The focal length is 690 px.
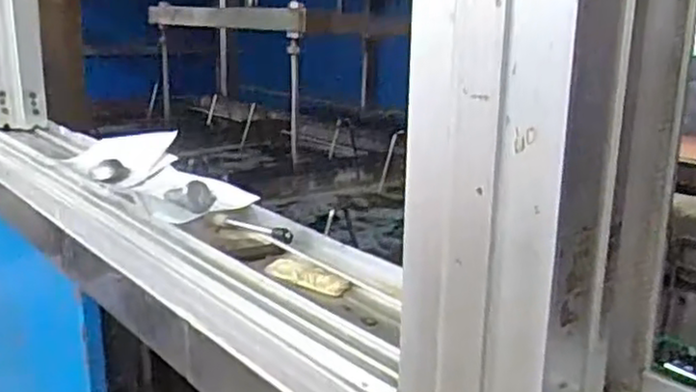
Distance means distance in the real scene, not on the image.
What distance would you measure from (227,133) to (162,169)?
2054 mm

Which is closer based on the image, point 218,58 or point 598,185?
point 598,185

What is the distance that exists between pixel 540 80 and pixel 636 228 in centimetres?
11.0

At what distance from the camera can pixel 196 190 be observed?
0.59 m

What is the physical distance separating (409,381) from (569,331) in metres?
0.08

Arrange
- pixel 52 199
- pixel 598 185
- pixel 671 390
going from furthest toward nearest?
1. pixel 52 199
2. pixel 671 390
3. pixel 598 185

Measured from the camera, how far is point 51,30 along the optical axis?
116.2 centimetres

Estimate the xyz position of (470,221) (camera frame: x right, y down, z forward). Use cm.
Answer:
(4.9, 1.0, 28.0)

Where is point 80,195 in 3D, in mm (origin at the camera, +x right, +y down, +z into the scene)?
(-260, 0, 675)

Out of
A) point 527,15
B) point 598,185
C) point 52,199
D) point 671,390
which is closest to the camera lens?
point 527,15

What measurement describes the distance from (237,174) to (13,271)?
47.58 inches

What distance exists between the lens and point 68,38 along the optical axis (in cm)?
117.9

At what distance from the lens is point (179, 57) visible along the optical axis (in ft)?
8.41

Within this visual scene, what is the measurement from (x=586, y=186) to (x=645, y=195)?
6.1 cm

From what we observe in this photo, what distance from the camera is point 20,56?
0.92m

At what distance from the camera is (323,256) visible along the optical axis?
0.51 metres

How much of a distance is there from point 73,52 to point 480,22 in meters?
1.07

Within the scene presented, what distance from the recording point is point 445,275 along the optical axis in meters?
0.30

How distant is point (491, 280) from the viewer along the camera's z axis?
10.96 inches

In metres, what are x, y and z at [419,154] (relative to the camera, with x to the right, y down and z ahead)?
(0.031, -0.018, 0.302)

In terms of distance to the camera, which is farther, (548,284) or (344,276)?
(344,276)

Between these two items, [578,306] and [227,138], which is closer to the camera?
[578,306]

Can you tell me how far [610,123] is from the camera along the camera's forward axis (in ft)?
0.89
